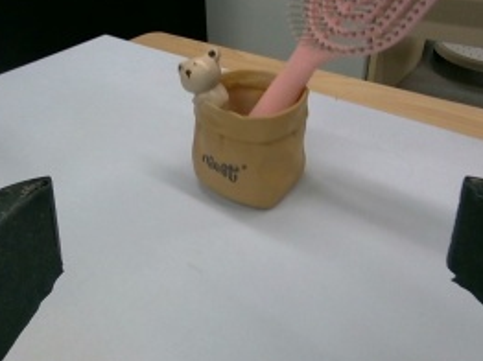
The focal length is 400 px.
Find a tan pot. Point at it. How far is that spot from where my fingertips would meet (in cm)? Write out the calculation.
Where the fingertips would meet: at (248, 186), depth ~ 11.2 cm
Tan pot: at (247, 150), depth ~ 25.5 cm
Ahead = object depth - fingertip depth = 25.5 - 11.2 = 14.3 cm
Right of the fingertips ~ 1.1 cm
Down from the fingertips ~ -1.5 cm
Distance = sqrt(ahead**2 + right**2 + down**2) = sqrt(14.3**2 + 1.1**2 + (-1.5)**2) = 14.4 cm
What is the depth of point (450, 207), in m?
0.274
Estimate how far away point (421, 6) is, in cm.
21.4
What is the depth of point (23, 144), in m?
0.387
